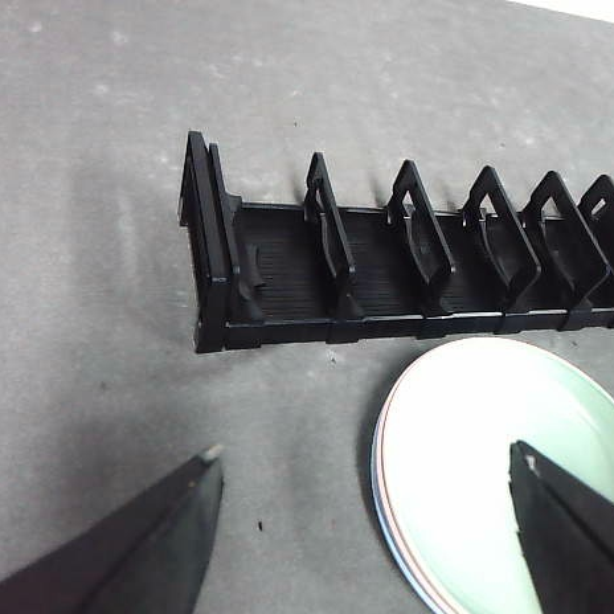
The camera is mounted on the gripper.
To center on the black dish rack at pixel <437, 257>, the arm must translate right.
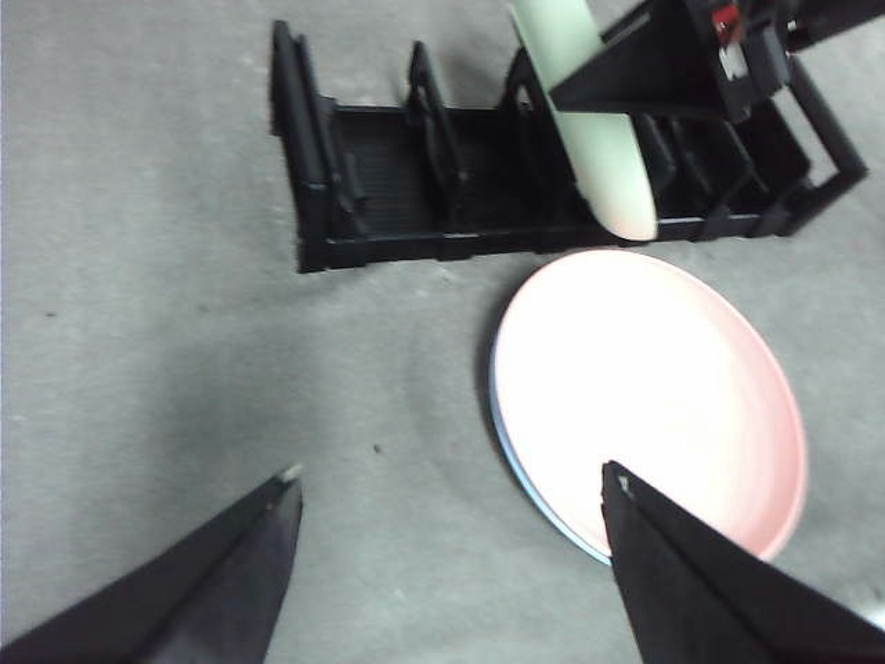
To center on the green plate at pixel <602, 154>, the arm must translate right.
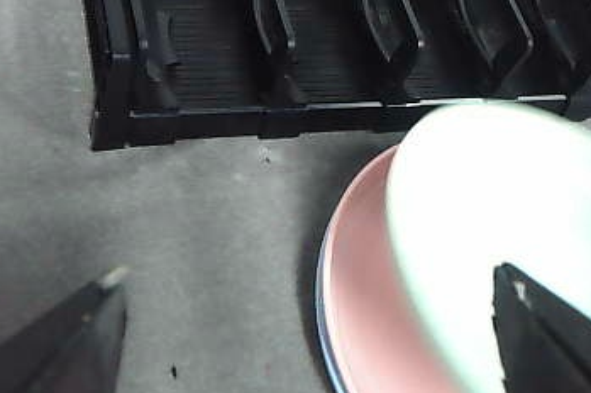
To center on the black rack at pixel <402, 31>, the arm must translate right.
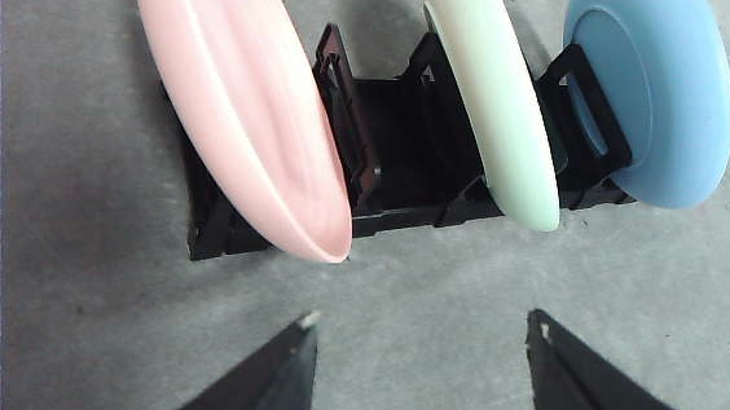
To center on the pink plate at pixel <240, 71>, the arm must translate left.
